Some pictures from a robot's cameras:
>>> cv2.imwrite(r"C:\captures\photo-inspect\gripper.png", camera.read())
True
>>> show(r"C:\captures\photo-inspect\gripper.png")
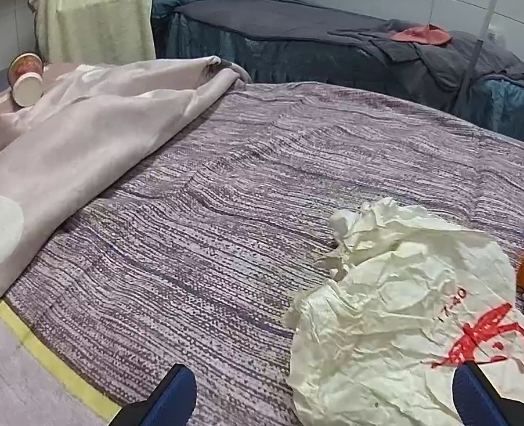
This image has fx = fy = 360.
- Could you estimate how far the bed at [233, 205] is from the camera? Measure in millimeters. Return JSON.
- {"value_mm": 283}
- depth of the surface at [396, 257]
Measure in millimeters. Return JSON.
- {"value_mm": 154}
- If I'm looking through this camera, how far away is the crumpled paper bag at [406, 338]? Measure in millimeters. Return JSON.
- {"value_mm": 145}
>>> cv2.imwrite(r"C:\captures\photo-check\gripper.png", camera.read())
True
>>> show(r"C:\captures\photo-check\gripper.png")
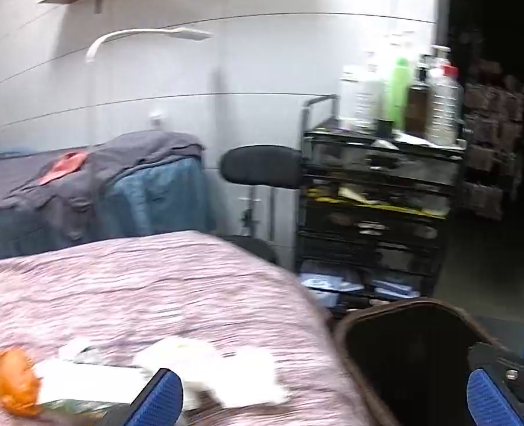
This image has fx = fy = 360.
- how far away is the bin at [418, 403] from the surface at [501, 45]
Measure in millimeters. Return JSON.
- {"value_mm": 2960}
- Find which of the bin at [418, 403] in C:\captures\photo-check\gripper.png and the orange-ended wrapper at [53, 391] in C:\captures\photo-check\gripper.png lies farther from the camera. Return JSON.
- {"value": "bin"}
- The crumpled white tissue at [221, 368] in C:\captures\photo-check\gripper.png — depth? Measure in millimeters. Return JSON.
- {"value_mm": 259}
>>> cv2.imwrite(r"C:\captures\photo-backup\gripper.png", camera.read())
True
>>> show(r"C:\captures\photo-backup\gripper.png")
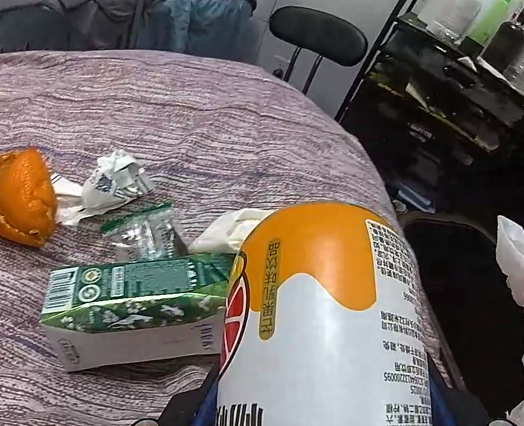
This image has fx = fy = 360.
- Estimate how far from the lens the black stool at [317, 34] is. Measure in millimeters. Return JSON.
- {"value_mm": 937}
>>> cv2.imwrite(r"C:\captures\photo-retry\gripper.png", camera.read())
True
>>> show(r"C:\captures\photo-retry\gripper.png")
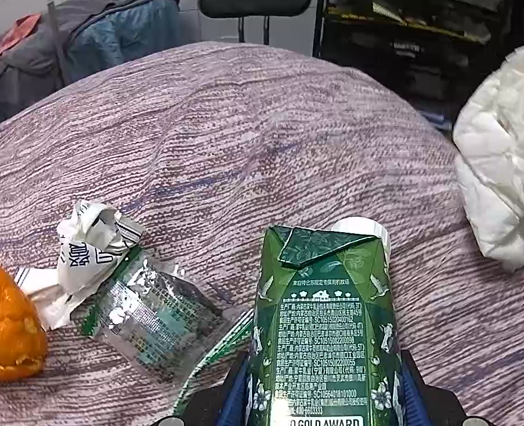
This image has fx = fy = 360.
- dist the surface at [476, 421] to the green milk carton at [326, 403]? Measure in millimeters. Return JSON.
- {"value_mm": 40}
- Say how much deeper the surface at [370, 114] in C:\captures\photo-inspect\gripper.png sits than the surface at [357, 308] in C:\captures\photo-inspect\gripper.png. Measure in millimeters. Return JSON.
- {"value_mm": 270}
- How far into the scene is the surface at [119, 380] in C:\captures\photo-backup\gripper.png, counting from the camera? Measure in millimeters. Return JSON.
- {"value_mm": 183}
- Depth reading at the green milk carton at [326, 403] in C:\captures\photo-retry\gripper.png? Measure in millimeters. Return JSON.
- {"value_mm": 84}
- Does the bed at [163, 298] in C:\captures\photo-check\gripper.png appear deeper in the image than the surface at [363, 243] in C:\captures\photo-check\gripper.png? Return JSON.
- {"value": false}
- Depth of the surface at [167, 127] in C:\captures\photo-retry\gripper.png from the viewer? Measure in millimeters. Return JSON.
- {"value_mm": 231}
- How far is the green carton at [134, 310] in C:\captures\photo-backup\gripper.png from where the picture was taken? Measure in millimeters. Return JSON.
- {"value_mm": 168}
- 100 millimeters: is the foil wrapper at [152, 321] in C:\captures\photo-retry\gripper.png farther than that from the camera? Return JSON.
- {"value": true}
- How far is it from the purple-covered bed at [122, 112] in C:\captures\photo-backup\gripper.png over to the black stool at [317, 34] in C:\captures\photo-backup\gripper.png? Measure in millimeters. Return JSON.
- {"value_mm": 805}
